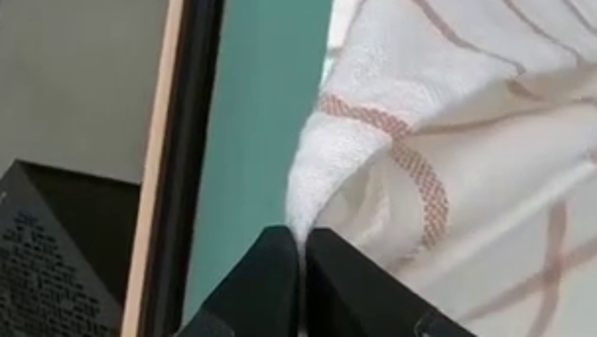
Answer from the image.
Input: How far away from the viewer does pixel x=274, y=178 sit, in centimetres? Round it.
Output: 40cm
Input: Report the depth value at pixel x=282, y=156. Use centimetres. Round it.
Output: 40cm
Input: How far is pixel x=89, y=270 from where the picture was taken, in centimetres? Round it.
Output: 70cm
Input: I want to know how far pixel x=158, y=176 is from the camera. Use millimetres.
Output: 415mm
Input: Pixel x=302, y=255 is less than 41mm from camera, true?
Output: no
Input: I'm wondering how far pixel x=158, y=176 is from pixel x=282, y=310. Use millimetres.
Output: 352mm
